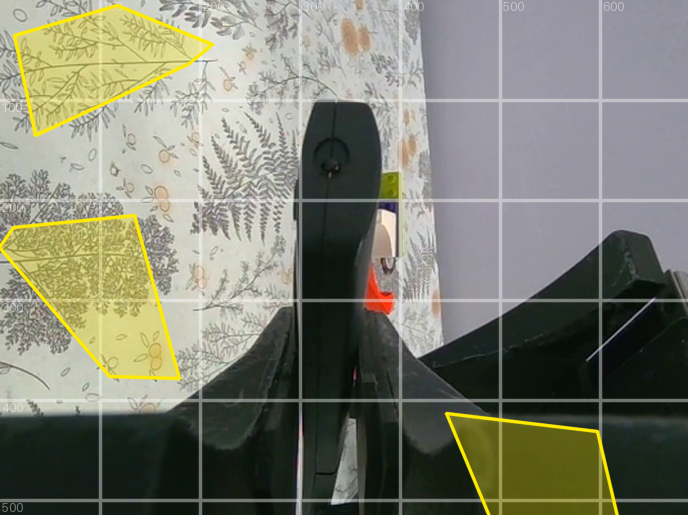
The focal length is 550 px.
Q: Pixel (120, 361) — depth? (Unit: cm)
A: 31.1 cm
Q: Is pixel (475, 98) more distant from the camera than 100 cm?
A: no
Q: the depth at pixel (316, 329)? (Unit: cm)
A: 10.2 cm
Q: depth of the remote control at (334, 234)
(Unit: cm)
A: 9.0 cm
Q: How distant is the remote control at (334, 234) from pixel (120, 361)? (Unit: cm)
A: 26.1 cm
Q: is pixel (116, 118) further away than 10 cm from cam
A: yes
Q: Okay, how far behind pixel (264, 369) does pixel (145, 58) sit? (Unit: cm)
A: 23.3 cm
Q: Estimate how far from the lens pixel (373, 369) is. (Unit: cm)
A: 9.9 cm
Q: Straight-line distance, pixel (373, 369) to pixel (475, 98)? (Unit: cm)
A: 76.5 cm
